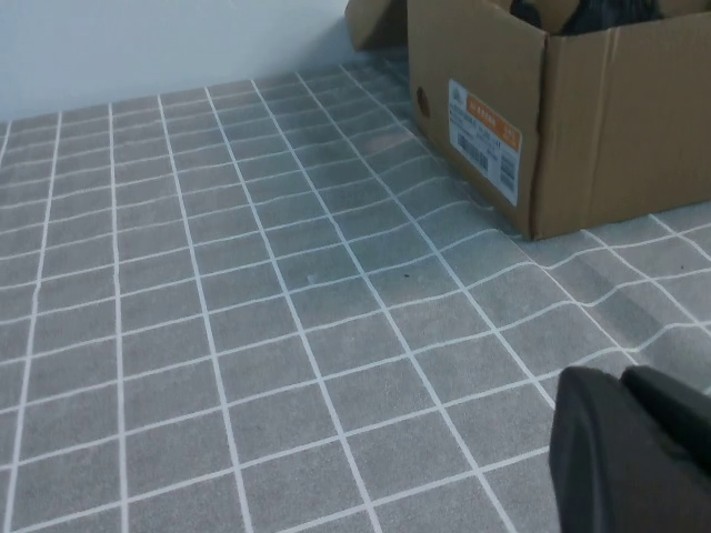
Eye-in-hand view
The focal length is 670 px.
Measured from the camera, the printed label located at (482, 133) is 44.8 centimeters away.
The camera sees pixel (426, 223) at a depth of 45.8 centimeters.
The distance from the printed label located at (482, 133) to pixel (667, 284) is 15.1 centimeters.
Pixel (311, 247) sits 45.3 centimeters from the camera.
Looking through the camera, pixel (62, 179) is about 58.8 centimeters away.
